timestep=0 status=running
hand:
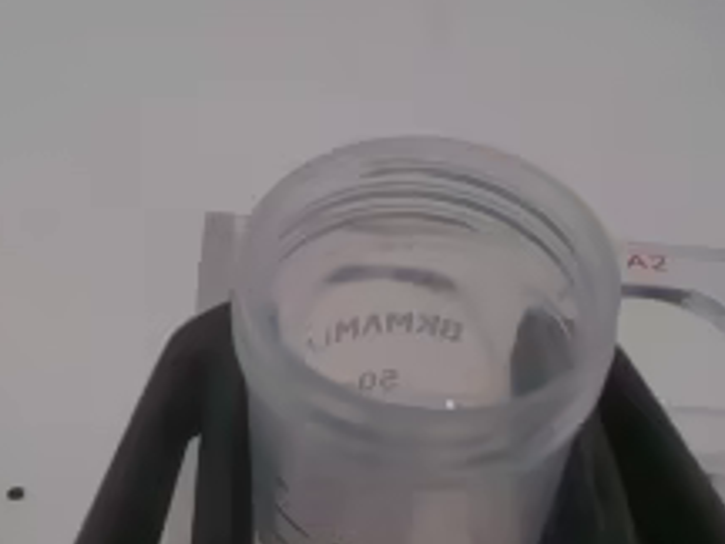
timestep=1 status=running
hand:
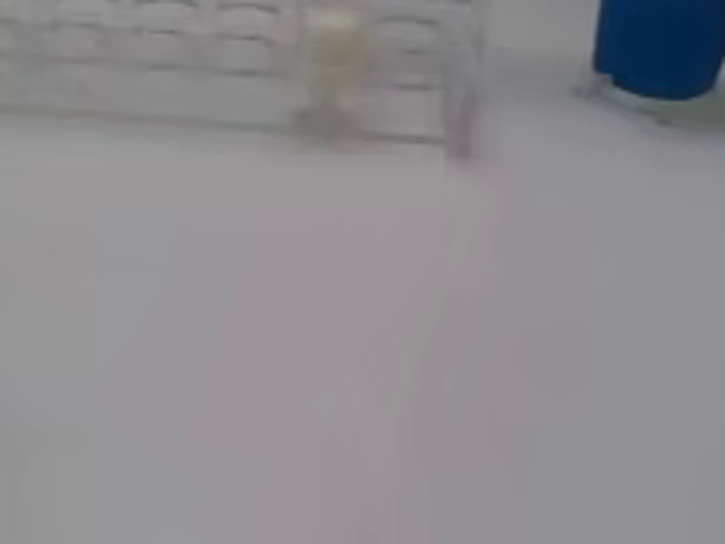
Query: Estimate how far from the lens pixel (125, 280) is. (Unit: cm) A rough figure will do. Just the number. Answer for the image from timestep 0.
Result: 23
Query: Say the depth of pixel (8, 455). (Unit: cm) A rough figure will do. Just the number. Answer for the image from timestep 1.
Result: 31
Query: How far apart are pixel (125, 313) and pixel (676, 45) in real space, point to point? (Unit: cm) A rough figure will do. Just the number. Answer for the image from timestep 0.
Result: 17
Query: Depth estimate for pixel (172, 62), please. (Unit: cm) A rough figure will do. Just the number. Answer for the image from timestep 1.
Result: 51
